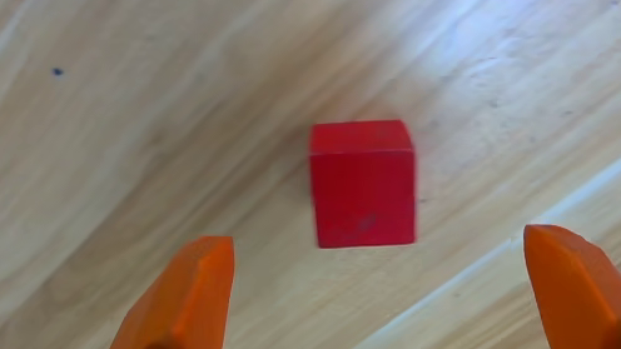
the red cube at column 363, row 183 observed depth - 0.183 m
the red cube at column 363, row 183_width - 0.039 m
